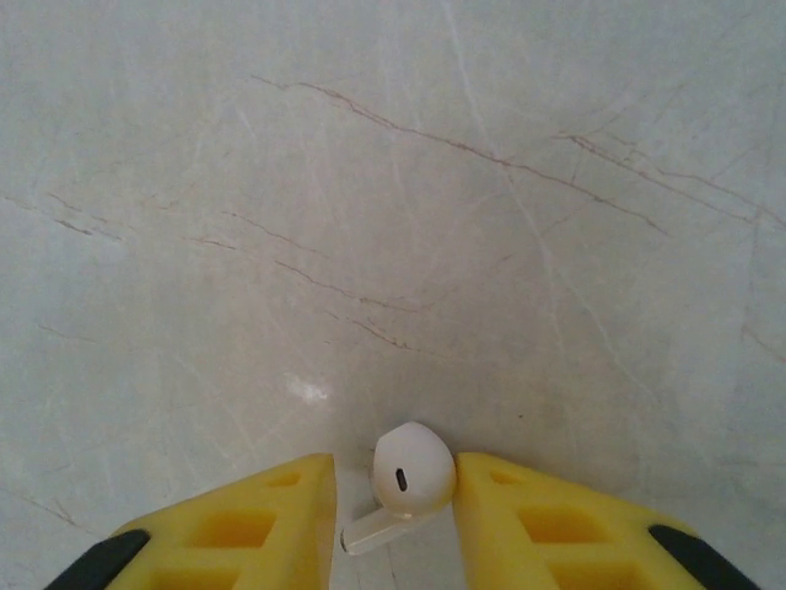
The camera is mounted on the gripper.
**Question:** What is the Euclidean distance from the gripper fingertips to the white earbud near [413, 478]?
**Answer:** 0.008 m

